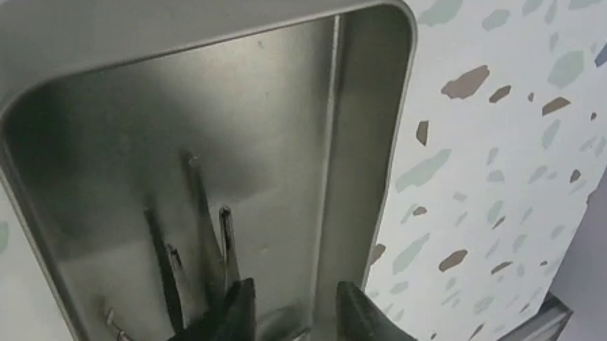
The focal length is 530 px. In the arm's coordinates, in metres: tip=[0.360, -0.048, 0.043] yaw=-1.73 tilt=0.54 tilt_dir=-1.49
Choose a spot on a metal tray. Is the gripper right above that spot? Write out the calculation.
Metal tray: pixel (260, 66)
Going straight down, the gripper lands at: (241, 223)
Gap right in the picture: about 0.008 m
Gap up in the picture: about 0.053 m
Picture right, in the arm's axes = (cos(yaw), sin(yaw)) = (cos(-1.73), sin(-1.73)) = (-0.159, -0.987)
Picture up, in the arm's axes = (-sin(yaw), cos(yaw)) = (0.987, -0.159)
Move = gap right * picture right + gap up * picture up = 0.008 * (-0.159, -0.987) + 0.053 * (0.987, -0.159) = (0.051, -0.016) m
Goal = tip + move = (0.360, -0.048) + (0.051, -0.016) = (0.411, -0.064) m
Distance to move = sqrt(0.051^2 + (-0.016)^2) = 0.053 m
Lined up (within 0.02 m)? 0.053 >= 0.02, so no
